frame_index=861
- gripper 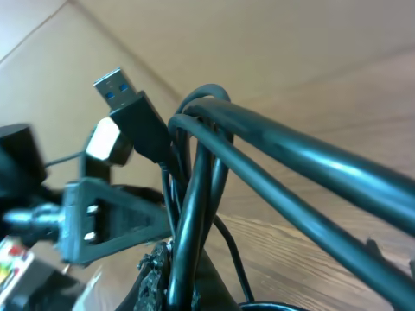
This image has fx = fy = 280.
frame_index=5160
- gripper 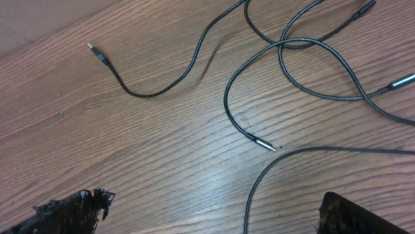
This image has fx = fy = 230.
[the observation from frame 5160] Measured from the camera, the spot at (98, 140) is 35.7 centimetres away.
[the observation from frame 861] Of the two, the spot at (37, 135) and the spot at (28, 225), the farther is the spot at (37, 135).
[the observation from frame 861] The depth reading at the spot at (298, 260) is 41.8 centimetres.
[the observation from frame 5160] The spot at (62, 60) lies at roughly 40.5 centimetres from the camera.
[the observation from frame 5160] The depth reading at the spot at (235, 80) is 33.0 centimetres.
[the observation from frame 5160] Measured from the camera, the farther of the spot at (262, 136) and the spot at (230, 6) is the spot at (230, 6).
